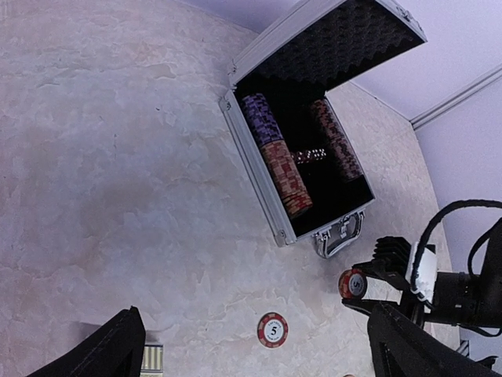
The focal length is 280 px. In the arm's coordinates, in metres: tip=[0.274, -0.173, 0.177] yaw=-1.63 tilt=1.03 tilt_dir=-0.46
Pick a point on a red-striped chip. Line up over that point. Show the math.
Red-striped chip: pixel (272, 325)
Going straight down, the gripper lands at: (154, 316)
Gap right in the picture ≈ 0.129 m
Gap up in the picture ≈ -0.008 m
Picture right, in the arm's axes = (cos(yaw), sin(yaw)) = (cos(-1.63), sin(-1.63)) = (-0.059, -0.998)
Picture up, in the arm's axes = (-sin(yaw), cos(yaw)) = (0.998, -0.059)
Move = gap right * picture right + gap up * picture up = 0.129 * (-0.059, -0.998) + (-0.008) * (0.998, -0.059) = (-0.016, -0.128) m
Target = tip + move = (0.274, -0.173) + (-0.016, -0.128) = (0.258, -0.301) m
Length of the move = sqrt((-0.016)^2 + (-0.128)^2) = 0.129 m
Lined up already (within 0.02 m)? 0.129 >= 0.02, so no
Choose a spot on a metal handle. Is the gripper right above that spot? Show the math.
Metal handle: pixel (326, 249)
Going straight down, the gripper lands at: (154, 316)
Gap right in the picture ≈ 0.207 m
Gap up in the picture ≈ 0.083 m
Picture right, in the arm's axes = (cos(yaw), sin(yaw)) = (cos(-1.63), sin(-1.63)) = (-0.059, -0.998)
Picture up, in the arm's axes = (-sin(yaw), cos(yaw)) = (0.998, -0.059)
Move = gap right * picture right + gap up * picture up = 0.207 * (-0.059, -0.998) + 0.083 * (0.998, -0.059) = (0.071, -0.211) m
Target = tip + move = (0.274, -0.173) + (0.071, -0.211) = (0.345, -0.384) m
Length of the move = sqrt(0.071^2 + (-0.211)^2) = 0.223 m
Lined up (within 0.02 m)? 0.223 >= 0.02, so no
